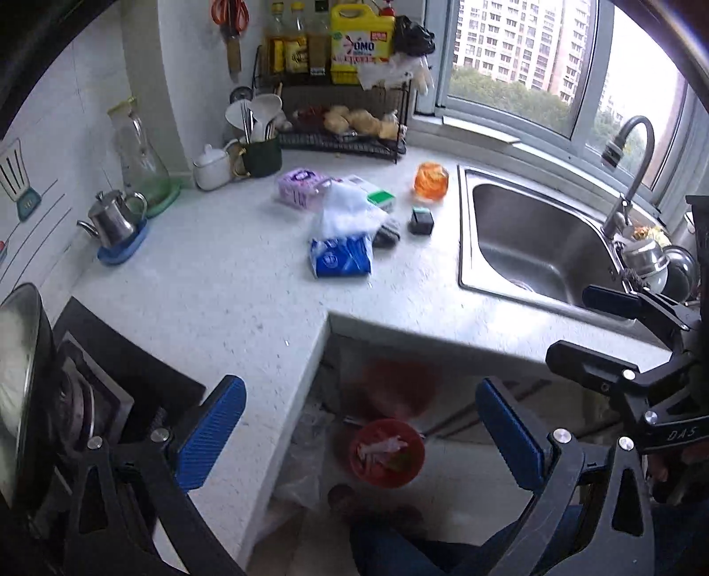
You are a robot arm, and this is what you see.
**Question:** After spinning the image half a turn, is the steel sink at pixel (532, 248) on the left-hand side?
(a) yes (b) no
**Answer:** (a)

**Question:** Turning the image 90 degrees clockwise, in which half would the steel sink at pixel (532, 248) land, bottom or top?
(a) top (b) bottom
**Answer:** (b)

